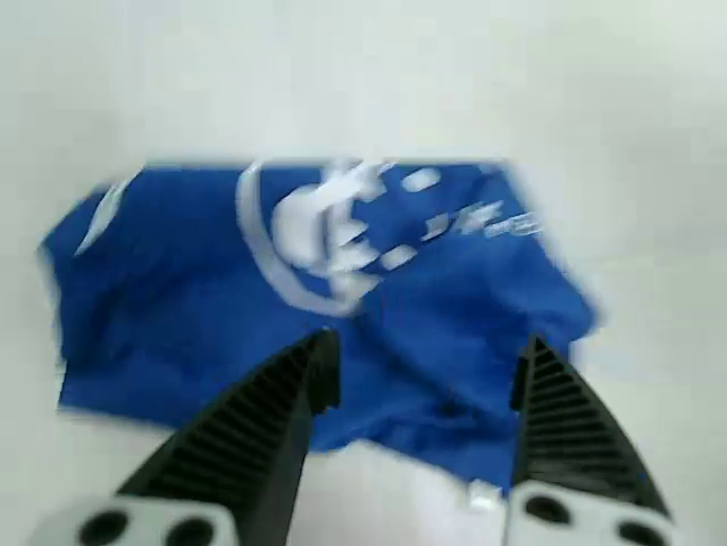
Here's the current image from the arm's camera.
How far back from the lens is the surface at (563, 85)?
25.3 centimeters
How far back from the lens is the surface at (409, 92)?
26.7 centimeters
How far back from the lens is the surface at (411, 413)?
27.1 centimeters
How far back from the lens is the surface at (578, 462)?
8.4 centimeters
